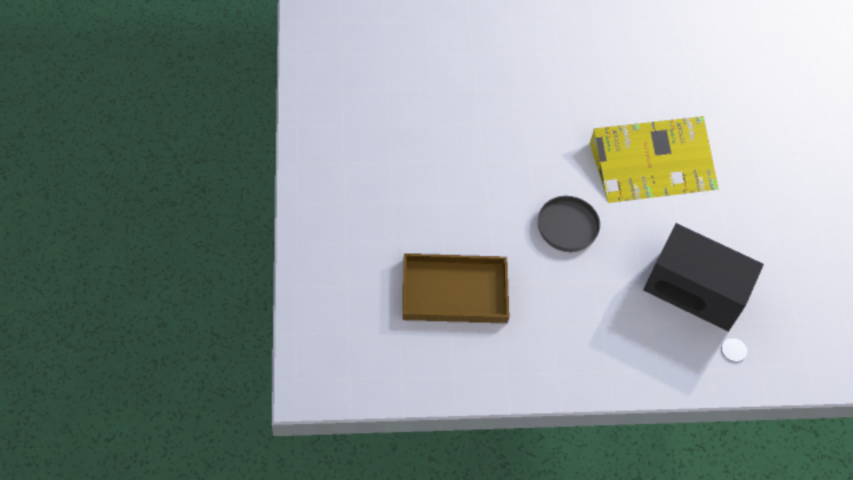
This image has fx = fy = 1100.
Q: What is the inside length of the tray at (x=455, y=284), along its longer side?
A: Approximately 9.1 centimeters.
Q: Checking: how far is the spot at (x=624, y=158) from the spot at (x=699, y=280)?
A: Approximately 16.7 centimeters.
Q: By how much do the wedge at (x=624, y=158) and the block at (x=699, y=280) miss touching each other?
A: Approximately 6.0 centimeters.
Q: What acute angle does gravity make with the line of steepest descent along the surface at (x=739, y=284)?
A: Approximately 90°.
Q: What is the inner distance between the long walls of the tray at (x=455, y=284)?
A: Approximately 5.8 centimeters.
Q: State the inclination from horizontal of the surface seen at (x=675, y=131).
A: Approximately 19°.
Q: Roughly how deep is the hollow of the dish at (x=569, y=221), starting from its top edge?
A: Approximately 0.7 centimeters.
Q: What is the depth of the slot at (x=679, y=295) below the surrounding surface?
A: Approximately 1.2 centimeters.
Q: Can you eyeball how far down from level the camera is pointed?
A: Approximately 59°.
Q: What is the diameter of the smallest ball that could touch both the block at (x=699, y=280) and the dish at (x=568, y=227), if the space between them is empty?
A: Approximately 6.0 centimeters.
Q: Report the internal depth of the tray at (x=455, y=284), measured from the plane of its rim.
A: Approximately 1.0 centimeters.
